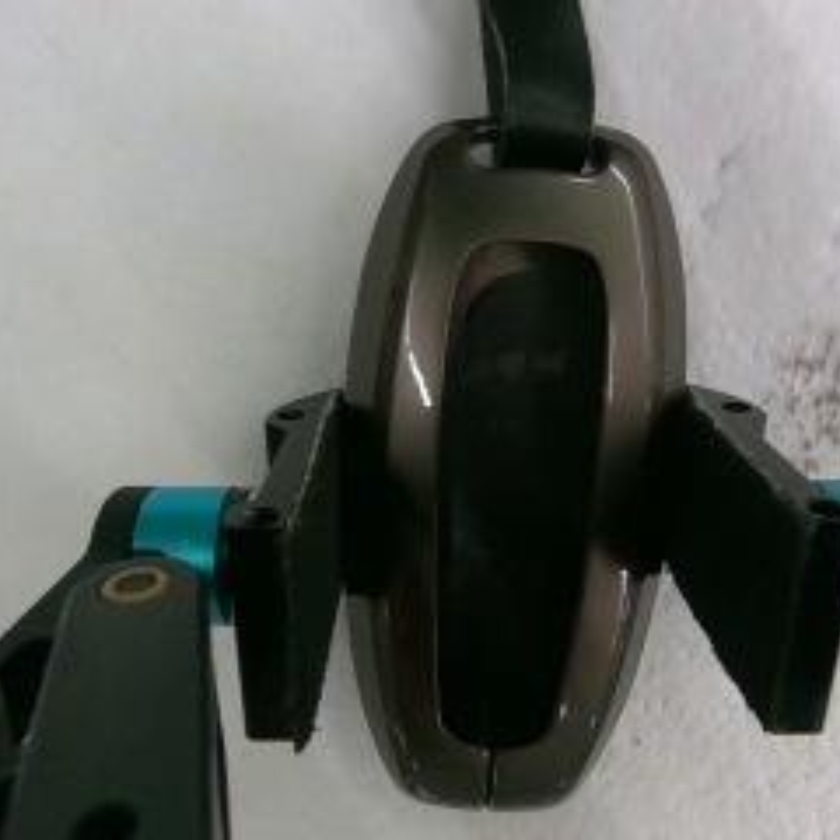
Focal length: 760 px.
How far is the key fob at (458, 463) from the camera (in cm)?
8.4
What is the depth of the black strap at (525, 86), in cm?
7.7
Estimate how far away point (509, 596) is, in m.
0.083
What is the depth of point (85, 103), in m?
0.101
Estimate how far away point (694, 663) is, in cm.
11.2
